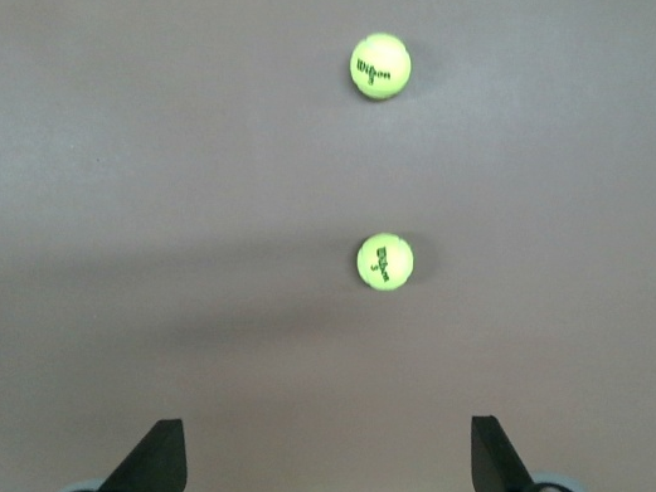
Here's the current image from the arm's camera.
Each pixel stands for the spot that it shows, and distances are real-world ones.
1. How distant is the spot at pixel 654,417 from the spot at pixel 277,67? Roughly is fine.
Around 68 centimetres
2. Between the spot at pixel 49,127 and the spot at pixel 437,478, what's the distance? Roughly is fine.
Around 71 centimetres
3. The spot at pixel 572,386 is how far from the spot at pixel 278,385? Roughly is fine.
Around 40 centimetres
